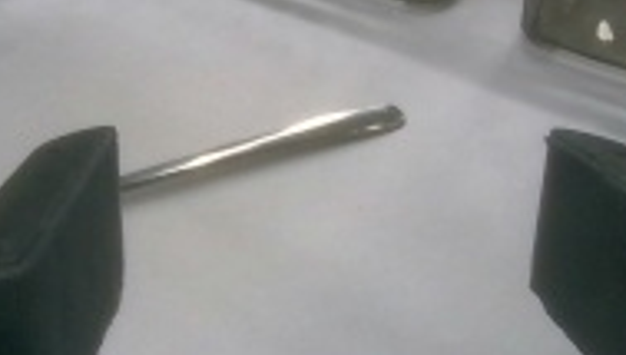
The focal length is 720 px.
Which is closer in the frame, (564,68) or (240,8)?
(564,68)

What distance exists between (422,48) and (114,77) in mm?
111

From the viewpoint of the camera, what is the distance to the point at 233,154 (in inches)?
8.70

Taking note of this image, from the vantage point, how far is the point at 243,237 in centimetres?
20.1

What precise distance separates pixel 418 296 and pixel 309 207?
41 millimetres

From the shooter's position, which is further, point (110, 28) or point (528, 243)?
point (110, 28)

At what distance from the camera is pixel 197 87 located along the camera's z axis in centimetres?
24.8

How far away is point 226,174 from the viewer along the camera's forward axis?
21.8 centimetres

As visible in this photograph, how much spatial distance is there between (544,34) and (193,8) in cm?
13.3

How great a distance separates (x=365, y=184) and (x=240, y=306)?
5.2cm

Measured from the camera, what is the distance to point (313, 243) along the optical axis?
0.644 feet

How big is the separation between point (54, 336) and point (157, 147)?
0.161 m

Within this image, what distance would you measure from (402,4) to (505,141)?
0.077 m

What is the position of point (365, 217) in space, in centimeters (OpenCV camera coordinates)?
(1.4, 1.1, 20.0)

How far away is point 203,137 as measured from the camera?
230 millimetres

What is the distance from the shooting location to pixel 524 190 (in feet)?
0.659

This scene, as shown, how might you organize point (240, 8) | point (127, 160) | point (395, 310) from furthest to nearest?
point (240, 8)
point (127, 160)
point (395, 310)

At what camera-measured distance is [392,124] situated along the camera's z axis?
0.731 ft

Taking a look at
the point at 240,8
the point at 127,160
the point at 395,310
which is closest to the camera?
the point at 395,310

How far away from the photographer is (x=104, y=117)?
0.796 feet

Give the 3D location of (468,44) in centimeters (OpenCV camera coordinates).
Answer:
(5.3, -4.5, 24.6)

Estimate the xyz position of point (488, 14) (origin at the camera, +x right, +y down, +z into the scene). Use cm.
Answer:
(6.2, -5.8, 25.6)

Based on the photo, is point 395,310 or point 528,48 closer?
point 395,310
